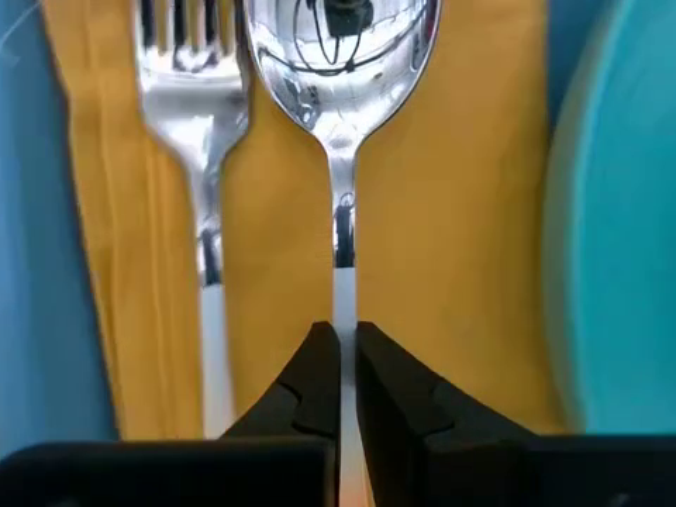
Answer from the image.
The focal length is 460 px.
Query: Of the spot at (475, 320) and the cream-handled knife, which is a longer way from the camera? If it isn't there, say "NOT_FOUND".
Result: NOT_FOUND
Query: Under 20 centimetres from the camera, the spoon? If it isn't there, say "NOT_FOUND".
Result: Yes.
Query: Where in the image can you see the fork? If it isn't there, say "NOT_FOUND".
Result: (193, 85)
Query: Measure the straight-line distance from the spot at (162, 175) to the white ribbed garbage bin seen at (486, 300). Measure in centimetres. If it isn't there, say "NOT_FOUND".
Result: NOT_FOUND
